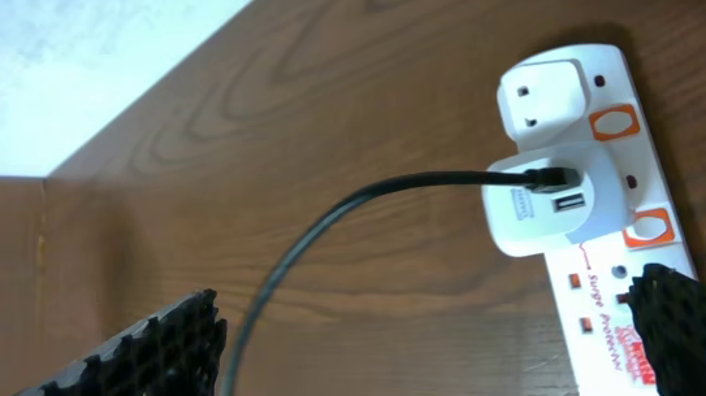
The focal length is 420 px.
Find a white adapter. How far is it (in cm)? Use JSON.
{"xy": [600, 226], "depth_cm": 18.8}
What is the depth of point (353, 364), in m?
0.35
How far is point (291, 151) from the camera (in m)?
0.41
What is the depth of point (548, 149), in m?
0.21
